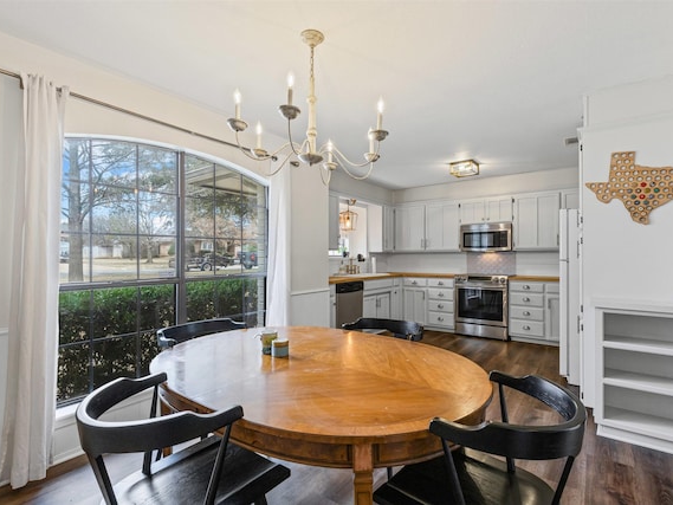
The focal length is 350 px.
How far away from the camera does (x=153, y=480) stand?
1.26 metres

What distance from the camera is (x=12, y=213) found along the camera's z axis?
200cm

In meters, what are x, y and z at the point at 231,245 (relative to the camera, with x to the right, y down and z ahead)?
(-0.97, -0.07, 3.30)

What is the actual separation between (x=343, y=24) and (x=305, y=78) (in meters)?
0.61

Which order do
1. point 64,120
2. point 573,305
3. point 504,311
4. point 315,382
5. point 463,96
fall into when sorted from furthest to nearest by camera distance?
point 504,311 → point 573,305 → point 463,96 → point 64,120 → point 315,382

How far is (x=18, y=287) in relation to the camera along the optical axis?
1.99 metres

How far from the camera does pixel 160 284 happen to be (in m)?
2.79

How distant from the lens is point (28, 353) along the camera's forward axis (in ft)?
6.36

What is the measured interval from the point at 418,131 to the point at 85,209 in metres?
2.80

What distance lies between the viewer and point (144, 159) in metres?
2.71

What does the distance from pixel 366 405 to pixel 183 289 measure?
7.23 ft

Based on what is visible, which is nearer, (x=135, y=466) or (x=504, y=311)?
(x=135, y=466)

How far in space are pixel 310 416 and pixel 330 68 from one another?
6.74ft

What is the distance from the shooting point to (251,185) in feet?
11.5

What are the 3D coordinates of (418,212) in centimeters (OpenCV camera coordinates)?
(142, -70, 606)

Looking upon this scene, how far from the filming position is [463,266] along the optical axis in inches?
230

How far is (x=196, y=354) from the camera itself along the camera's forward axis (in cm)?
180

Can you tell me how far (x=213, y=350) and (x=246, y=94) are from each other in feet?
6.13

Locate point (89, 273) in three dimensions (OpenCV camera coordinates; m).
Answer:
(-1.65, 0.14, 2.42)

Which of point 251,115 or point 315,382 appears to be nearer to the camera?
point 315,382

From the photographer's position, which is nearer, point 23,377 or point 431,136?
point 23,377

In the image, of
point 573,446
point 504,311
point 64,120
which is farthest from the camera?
point 504,311

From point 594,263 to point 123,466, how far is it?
11.1 feet
